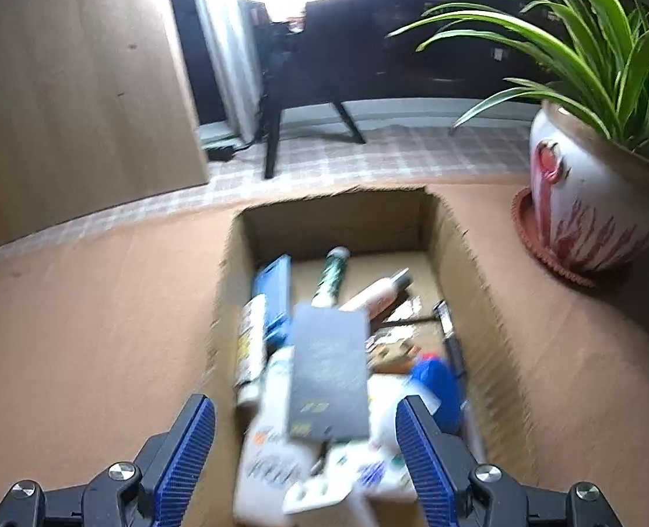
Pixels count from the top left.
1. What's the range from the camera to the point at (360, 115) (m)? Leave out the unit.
0.530
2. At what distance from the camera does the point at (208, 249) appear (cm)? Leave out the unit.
35.5
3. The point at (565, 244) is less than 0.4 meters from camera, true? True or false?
true
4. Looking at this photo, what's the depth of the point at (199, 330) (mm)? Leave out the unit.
288
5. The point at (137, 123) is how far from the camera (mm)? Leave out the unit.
387
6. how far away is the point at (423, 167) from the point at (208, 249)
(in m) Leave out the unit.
0.273
